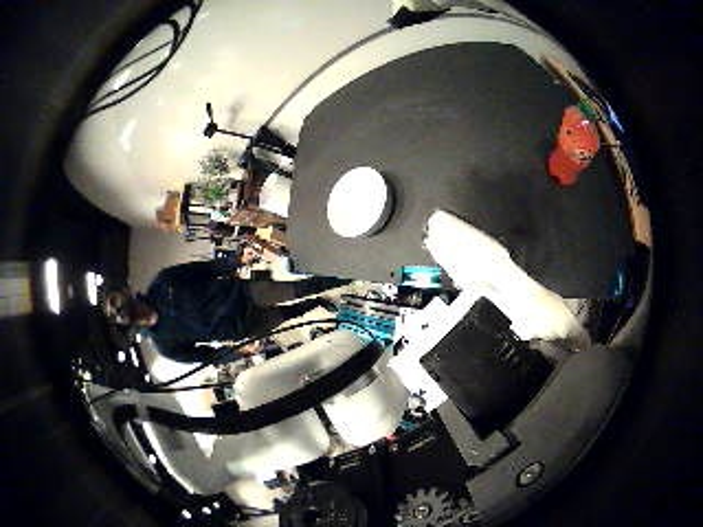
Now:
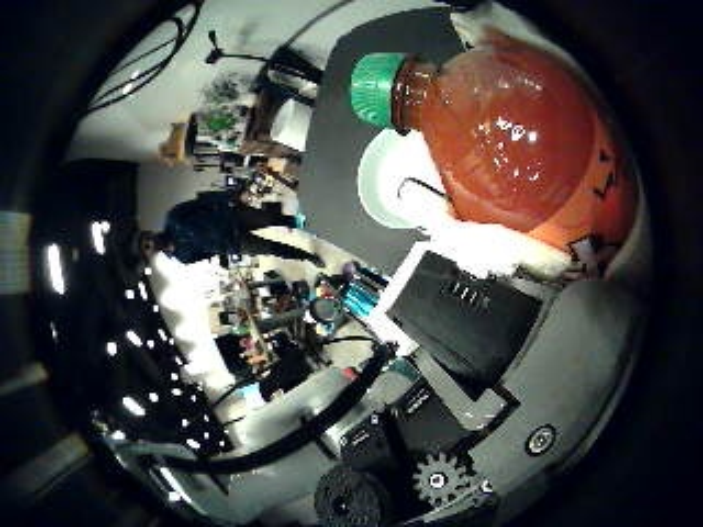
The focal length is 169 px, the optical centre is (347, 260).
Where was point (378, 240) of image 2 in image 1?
[350, 255]
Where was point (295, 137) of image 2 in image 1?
[279, 205]
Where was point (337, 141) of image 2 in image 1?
[311, 197]
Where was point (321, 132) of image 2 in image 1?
[300, 199]
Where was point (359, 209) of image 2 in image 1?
[333, 239]
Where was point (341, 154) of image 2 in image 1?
[316, 206]
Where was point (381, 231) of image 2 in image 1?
[350, 248]
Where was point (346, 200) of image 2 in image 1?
[323, 236]
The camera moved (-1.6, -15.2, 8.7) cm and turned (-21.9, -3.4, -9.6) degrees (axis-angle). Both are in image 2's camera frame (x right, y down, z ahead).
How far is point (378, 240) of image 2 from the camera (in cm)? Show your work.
Same point in image 1: (350, 255)
Lens distortion: small
Corrected for the turn = (350, 255) rotated by (21.9, 3.4, 9.6) degrees = (368, 188)
Parallax in y = 188 - 240 = -52 px
Pixels from centre = 188 - 260 = -72 px
Depth = (focal length · move down - pixels from centre · move ahead) / parallax = (169 · (-15.2) - (-72) · 8.7) / (-52) = (-2568.8 - (-626.4)) / (-52) = -1942.4 / (-52) = 37.4 cm
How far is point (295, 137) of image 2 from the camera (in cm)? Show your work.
Same point in image 1: (279, 205)
Lens distortion: too large to triangulate
Estimated depth ≈ 83.9 cm
